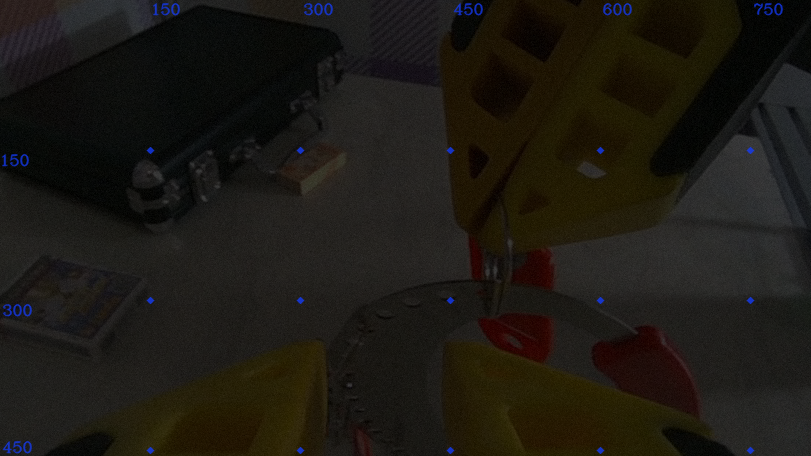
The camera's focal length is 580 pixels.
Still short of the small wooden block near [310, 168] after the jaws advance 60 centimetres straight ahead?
no
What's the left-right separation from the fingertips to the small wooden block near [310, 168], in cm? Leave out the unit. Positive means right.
-5.9
